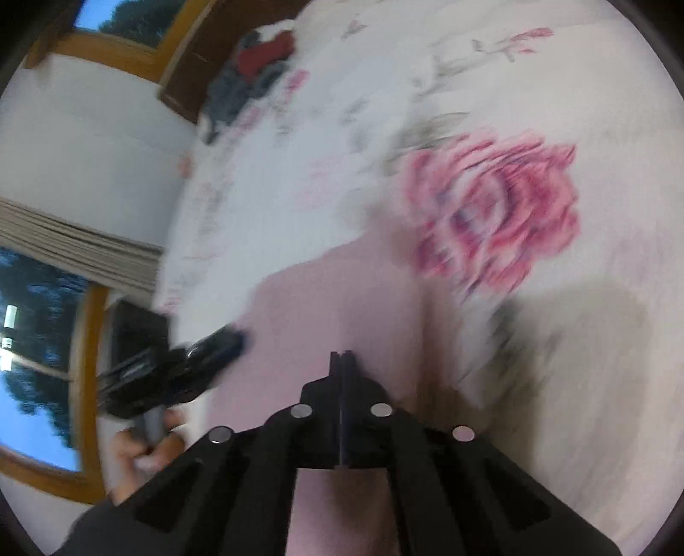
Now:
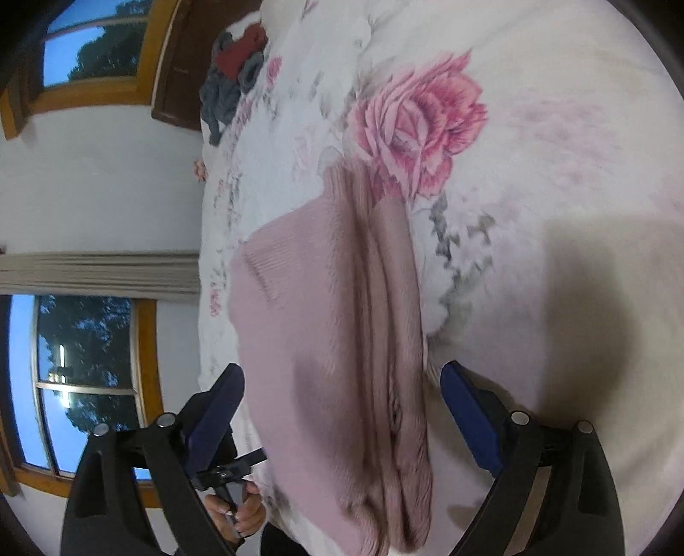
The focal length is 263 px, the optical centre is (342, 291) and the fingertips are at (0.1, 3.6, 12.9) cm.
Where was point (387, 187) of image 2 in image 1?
[433, 262]
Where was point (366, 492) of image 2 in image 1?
out of view
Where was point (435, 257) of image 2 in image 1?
[489, 364]
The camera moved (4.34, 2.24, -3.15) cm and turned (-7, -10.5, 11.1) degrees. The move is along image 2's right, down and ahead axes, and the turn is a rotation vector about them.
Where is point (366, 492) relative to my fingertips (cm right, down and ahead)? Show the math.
Same point in image 1: out of view, so can't triangulate
Estimated depth ≈ 12.4 cm
Right of the camera ≈ 1.4 cm
Down from the camera ≈ 12.2 cm
Offset = (right, down, depth) − fingertips = (1.4, 12.2, 12.4) − (0.1, 3.6, 12.9) = (1.3, 8.6, -0.5) cm
Between the fingers? no
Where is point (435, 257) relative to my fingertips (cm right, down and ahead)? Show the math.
Same point in image 1: (489, 364)
Lens distortion: too large to triangulate
Estimated depth ≈ 12.2 cm
Right of the camera ≈ 4.6 cm
Down from the camera ≈ -1.6 cm
Offset = (right, down, depth) − fingertips = (4.6, -1.6, 12.2) − (0.1, 3.6, 12.9) = (4.5, -5.2, -0.7) cm
Between the fingers? no
